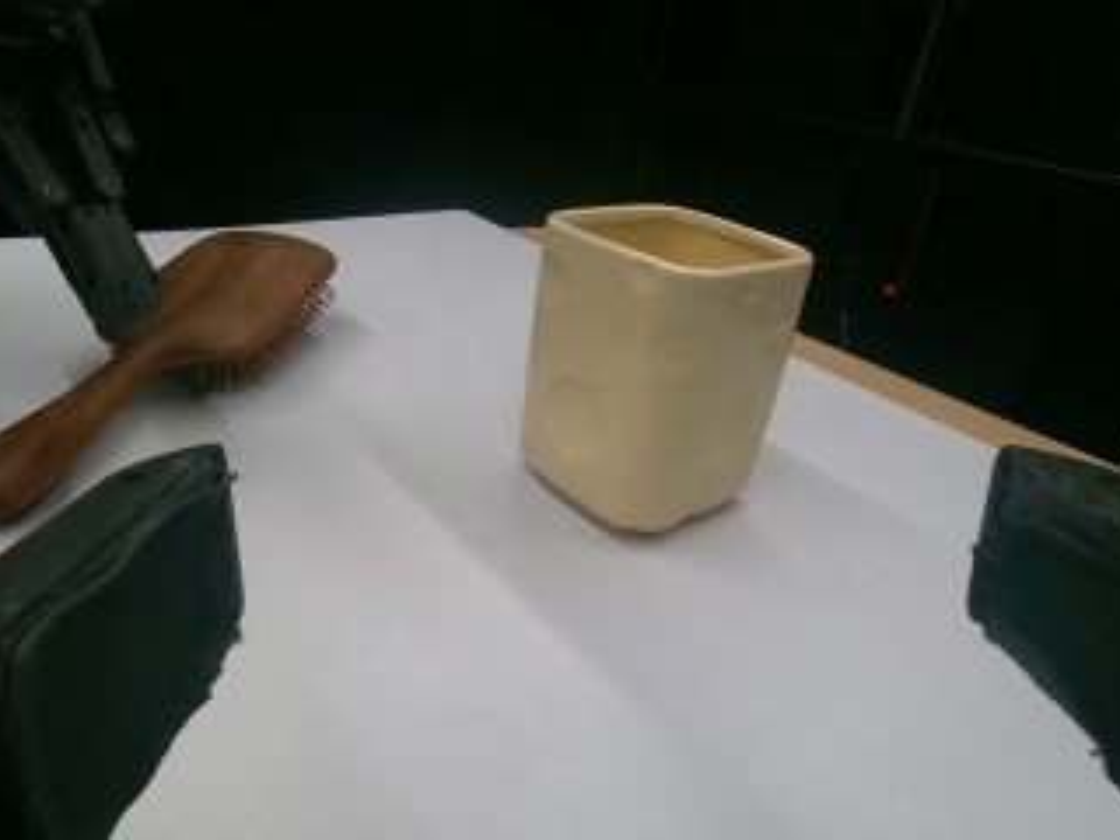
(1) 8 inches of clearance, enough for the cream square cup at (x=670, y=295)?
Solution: yes
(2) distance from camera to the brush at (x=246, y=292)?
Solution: Somewhere near 0.372 metres.
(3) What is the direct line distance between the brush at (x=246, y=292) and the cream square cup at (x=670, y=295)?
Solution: Best guess: 0.225 metres.
